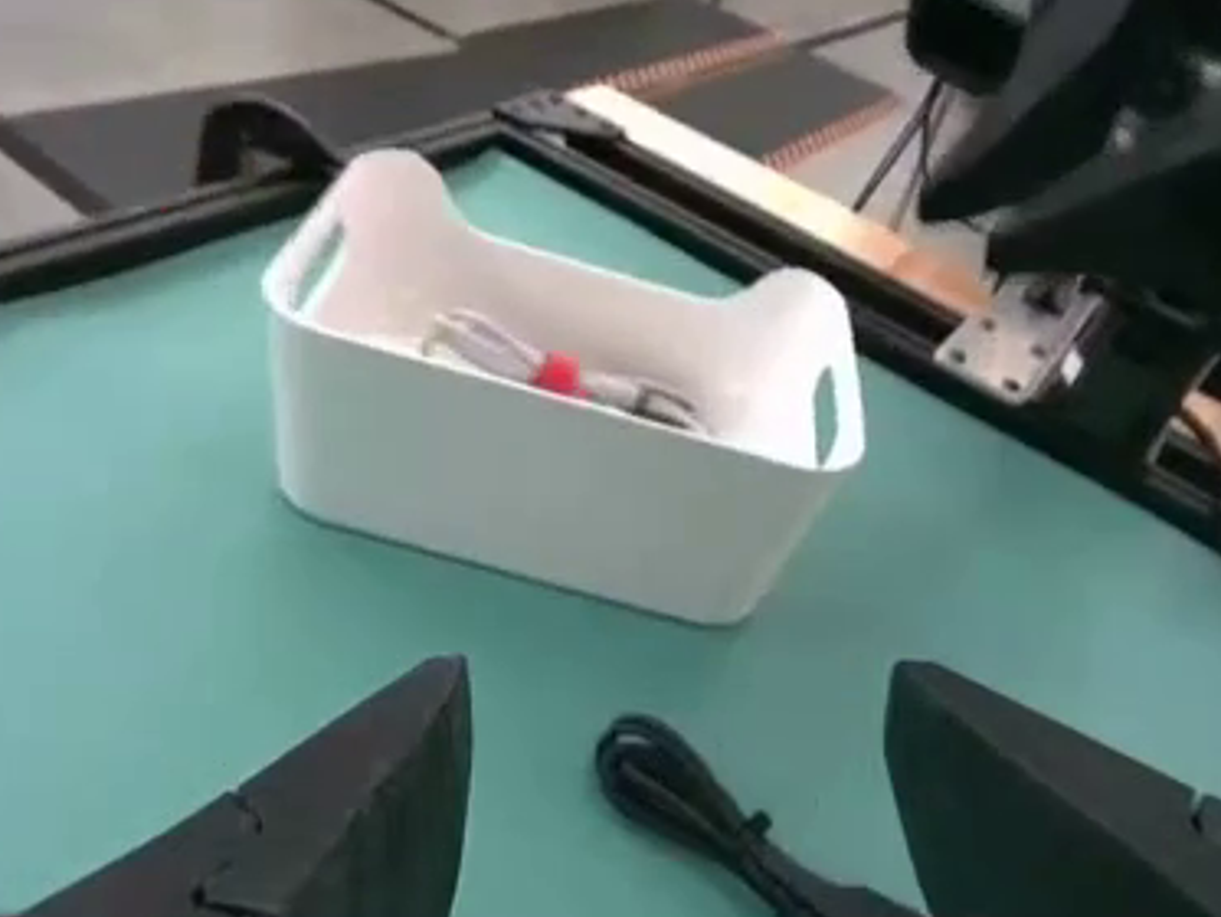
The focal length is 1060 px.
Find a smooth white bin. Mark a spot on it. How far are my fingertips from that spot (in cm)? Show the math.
Where the fingertips would meet: at (687, 702), depth ~ 11.0 cm
Smooth white bin: at (437, 456), depth ~ 33.8 cm
Ahead = object depth - fingertip depth = 33.8 - 11.0 = 22.8 cm
Right of the fingertips ~ -5.8 cm
Down from the fingertips ~ -3.8 cm
Straight-line distance = sqrt(ahead**2 + right**2 + down**2) = sqrt(22.8**2 + (-5.8)**2 + (-3.8)**2) = 23.8 cm
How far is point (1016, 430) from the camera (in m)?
0.522
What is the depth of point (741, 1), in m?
3.909
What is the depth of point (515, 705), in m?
0.333
